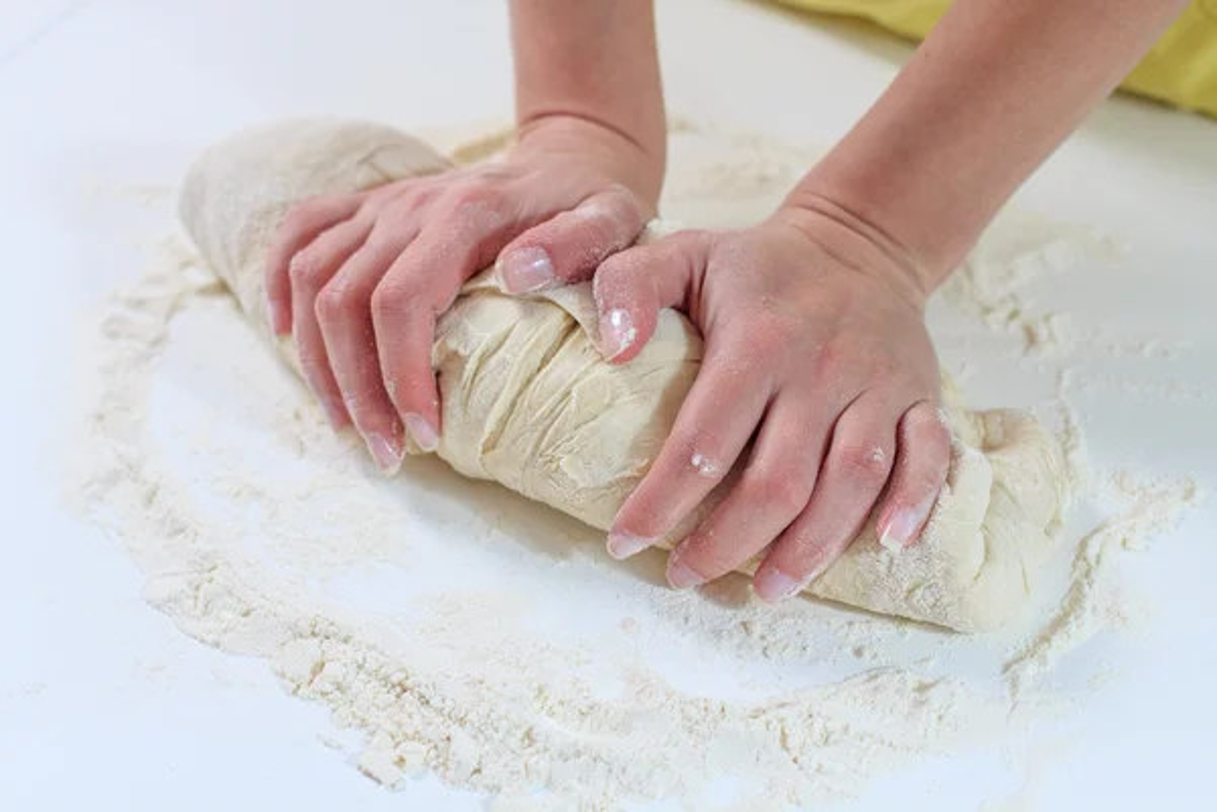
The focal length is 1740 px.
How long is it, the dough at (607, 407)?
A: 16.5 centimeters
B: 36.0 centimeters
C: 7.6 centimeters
B

